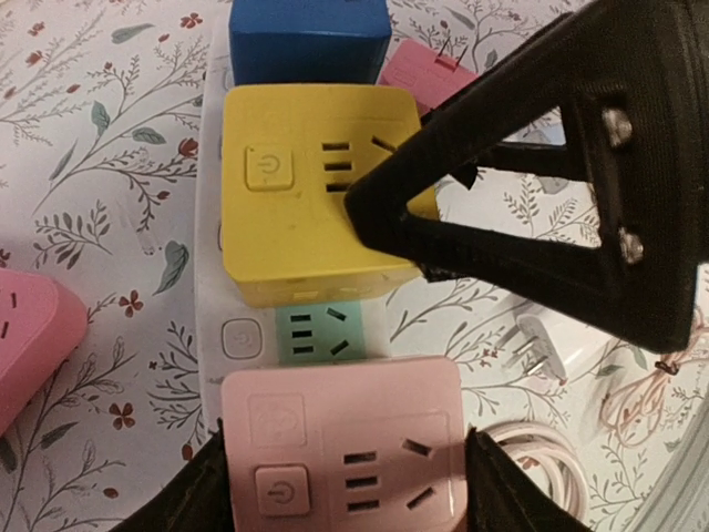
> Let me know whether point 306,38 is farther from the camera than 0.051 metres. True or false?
True
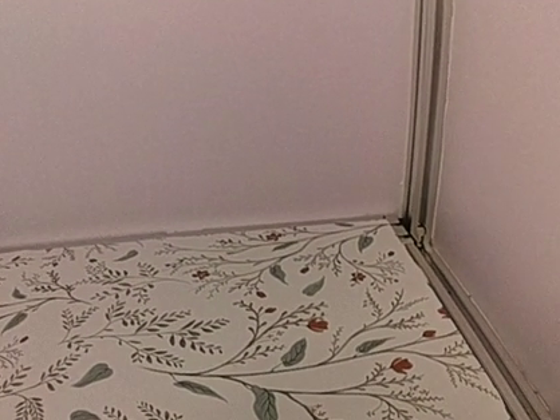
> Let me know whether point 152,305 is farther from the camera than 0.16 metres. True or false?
True
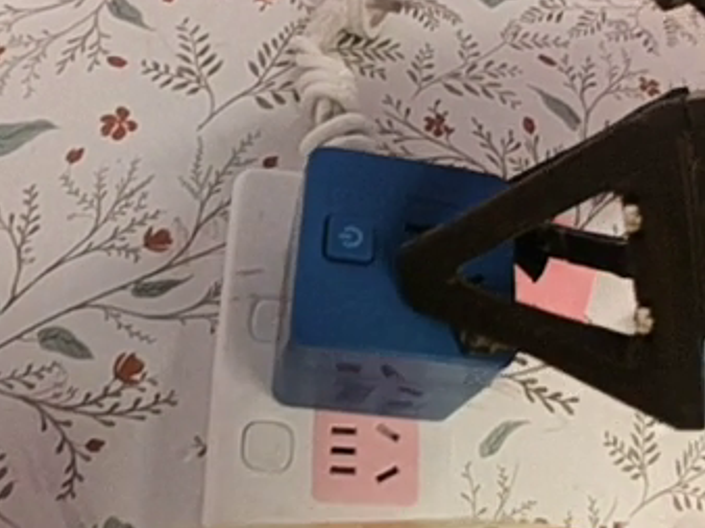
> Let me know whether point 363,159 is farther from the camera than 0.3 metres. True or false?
False
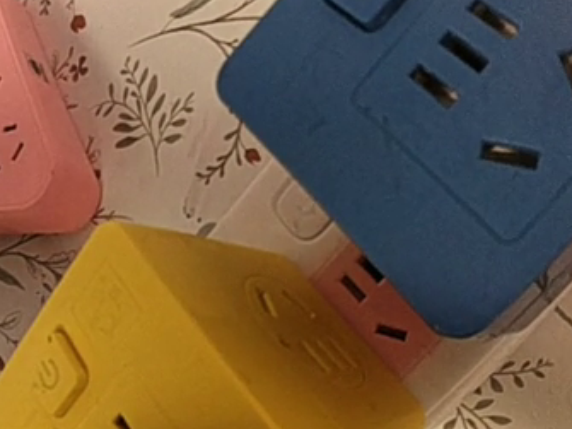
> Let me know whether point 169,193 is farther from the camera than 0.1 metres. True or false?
True
